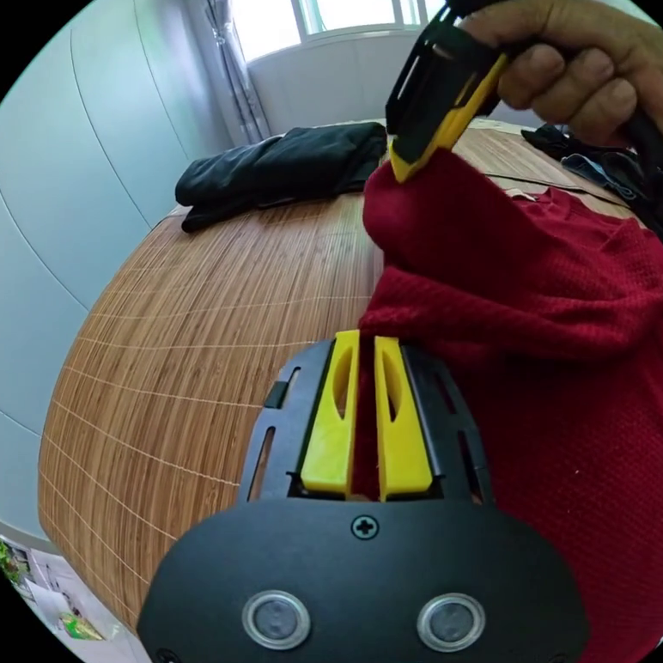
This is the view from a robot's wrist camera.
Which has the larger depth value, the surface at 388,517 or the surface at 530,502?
The surface at 530,502 lies farther out.
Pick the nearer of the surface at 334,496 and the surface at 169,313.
The surface at 334,496 is nearer.
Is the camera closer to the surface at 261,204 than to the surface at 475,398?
no
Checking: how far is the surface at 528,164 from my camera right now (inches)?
Depth: 15.0 inches.
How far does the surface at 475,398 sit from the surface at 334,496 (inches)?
Looks like 5.1 inches.
